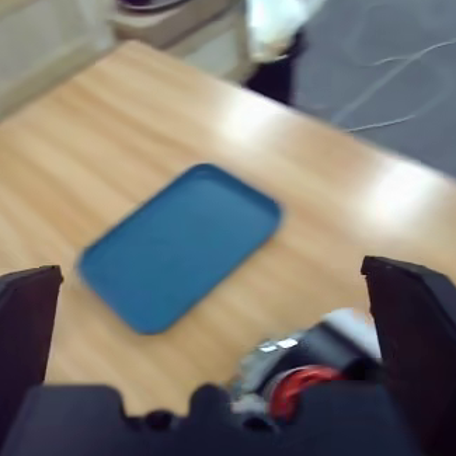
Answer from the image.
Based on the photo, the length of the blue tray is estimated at 24 cm.
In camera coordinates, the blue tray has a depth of 53 cm.
